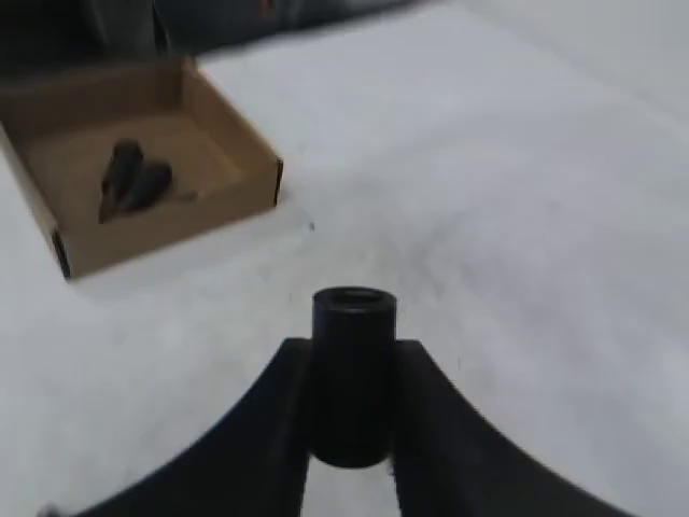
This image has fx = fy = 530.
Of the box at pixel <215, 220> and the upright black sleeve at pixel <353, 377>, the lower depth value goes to the upright black sleeve.
